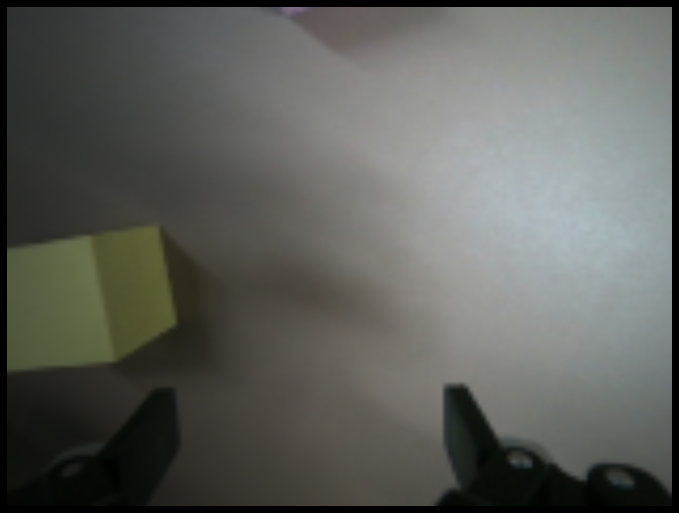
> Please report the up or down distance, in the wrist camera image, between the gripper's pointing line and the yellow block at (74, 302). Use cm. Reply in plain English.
Relative to where the jaws point in the wrist view, the yellow block at (74, 302) is 1.9 centimetres up.
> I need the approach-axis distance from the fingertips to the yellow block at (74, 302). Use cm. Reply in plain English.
Only counting the approach direction, the yellow block at (74, 302) is forward of the fingertip plane by 4.9 centimetres.
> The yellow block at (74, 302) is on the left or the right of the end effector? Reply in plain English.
From the hand's current position, the yellow block at (74, 302) is to the left.
